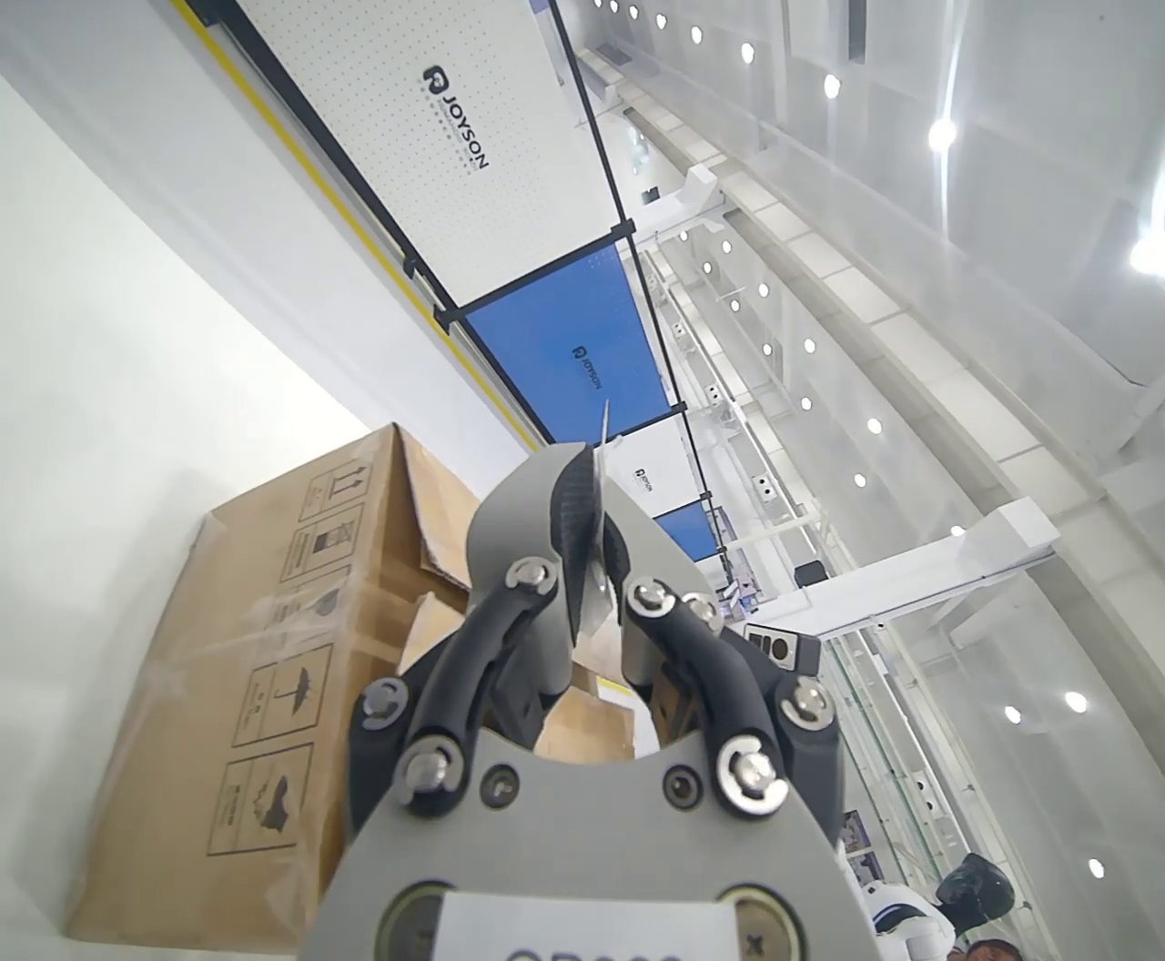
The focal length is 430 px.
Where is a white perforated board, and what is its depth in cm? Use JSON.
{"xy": [495, 201], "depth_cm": 197.1}
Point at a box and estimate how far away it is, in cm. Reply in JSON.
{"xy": [333, 569], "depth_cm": 20.5}
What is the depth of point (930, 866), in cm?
524.5
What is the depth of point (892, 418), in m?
5.726
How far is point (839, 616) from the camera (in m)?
5.042
